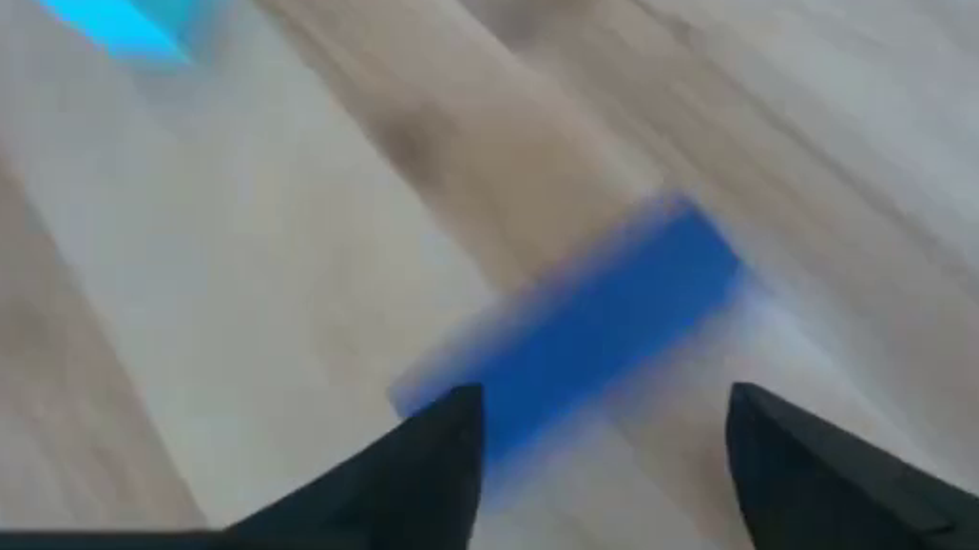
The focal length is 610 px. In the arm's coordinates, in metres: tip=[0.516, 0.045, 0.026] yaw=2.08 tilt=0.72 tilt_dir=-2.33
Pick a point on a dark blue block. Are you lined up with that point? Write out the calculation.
Dark blue block: at (571, 332)
Spot straight below the gripper: (627, 427)
Gap right in the image ≈ -0.012 m
Gap up in the image ≈ 0.022 m
Image right, in the arm's axes = (cos(yaw), sin(yaw)) = (cos(2.08), sin(2.08)) = (-0.487, 0.873)
Image up, in the arm's axes = (-sin(yaw), cos(yaw)) = (-0.873, -0.487)
Move = gap right × image right + gap up × image up = -0.012 × (-0.487, 0.873) + 0.022 × (-0.873, -0.487) = (-0.013, -0.021) m
Goal = tip + move = (0.516, 0.045) + (-0.013, -0.021) = (0.503, 0.024) m
Distance to move = √((-0.013)² + (-0.021)²) = 0.025 m
Lined up (within 0.02 m)? 0.025 ≥ 0.02, so no
